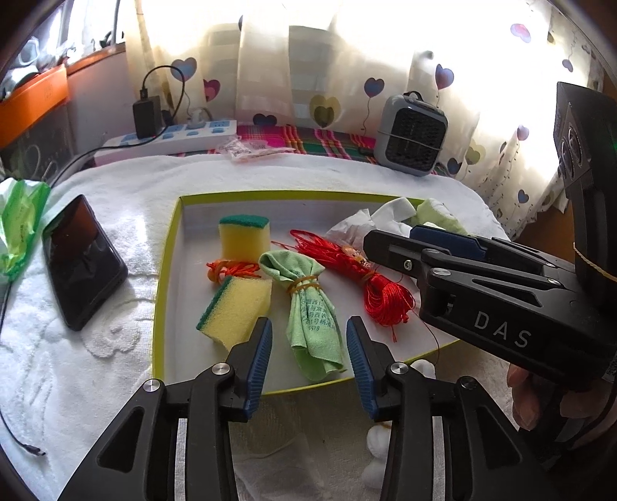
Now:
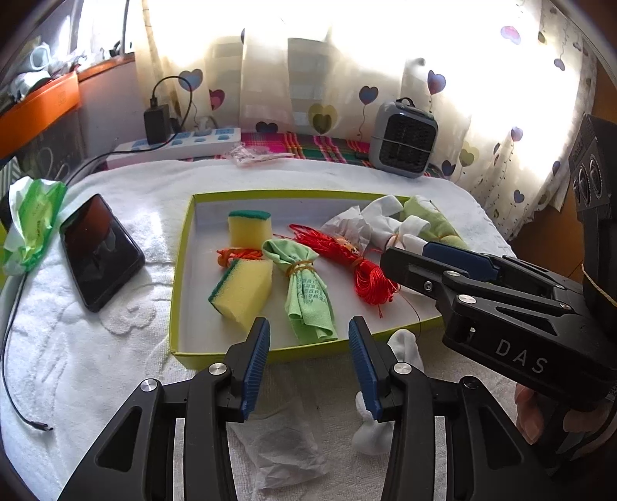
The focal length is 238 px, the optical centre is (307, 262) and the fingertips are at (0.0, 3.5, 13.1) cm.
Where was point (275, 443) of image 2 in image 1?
[278, 482]
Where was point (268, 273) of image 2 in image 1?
[267, 295]
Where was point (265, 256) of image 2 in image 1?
[263, 271]
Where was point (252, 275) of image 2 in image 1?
[247, 298]
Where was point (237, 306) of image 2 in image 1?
[230, 336]
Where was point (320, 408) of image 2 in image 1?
[326, 442]
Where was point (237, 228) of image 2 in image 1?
[230, 238]
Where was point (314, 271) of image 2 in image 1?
[320, 289]
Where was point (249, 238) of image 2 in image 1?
[244, 249]
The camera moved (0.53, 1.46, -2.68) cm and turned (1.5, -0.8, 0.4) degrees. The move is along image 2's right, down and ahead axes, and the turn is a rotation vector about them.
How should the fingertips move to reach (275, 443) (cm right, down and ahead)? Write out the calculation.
Match in image 1: (278, 482)
Lens distortion: too large to triangulate
Depth by eye ≈ 11.2 cm
Right of the camera ≈ -1.9 cm
Down from the camera ≈ 10.9 cm
Offset = (right, down, depth) - fingertips = (-1.9, 10.9, 11.2) - (0.0, 3.5, 13.1) = (-1.9, 7.4, -1.9) cm
Would closing now pinch that exact spot? no
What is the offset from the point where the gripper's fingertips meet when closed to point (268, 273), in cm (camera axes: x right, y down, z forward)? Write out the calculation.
Match in image 1: (267, 295)
Lens distortion: small
With the camera's turn undone = (267, 295) rotated by (-1.5, 0.8, -0.4) degrees = (271, 302)
Disparity in y = 302 - 273 = 29 px
Pixels from centre = 302 - 262 = 40 px
Depth = (focal length · move down - pixels from centre · move ahead) / disparity = (238 · 1.46 - 40 · (-2.68)) / 29 = (347.48 - (-107.2)) / 29 = 454.68 / 29 = 15.7 cm
Right of the camera = (x - centre x) · depth / focal length = (268 - 307) · 15.7 / 238 = -2.6 cm
Down from the camera = (y - centre y) · depth / focal length = (273 - 262) · 15.7 / 238 = 0.7 cm
Offset = (right, down, depth) - fingertips = (-2.6, 0.7, 15.7) - (0.0, 3.5, 13.1) = (-2.6, -2.8, 2.6) cm
Would closing now pinch that exact spot? no
